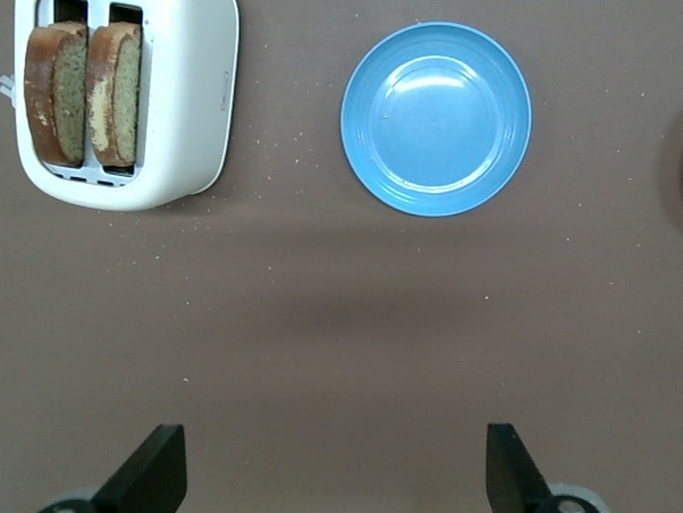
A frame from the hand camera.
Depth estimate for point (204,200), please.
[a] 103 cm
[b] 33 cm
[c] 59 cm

[c] 59 cm

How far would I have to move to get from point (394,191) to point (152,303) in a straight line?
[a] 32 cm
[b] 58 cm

[a] 32 cm

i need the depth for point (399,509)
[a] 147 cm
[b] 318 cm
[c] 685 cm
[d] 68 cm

[d] 68 cm

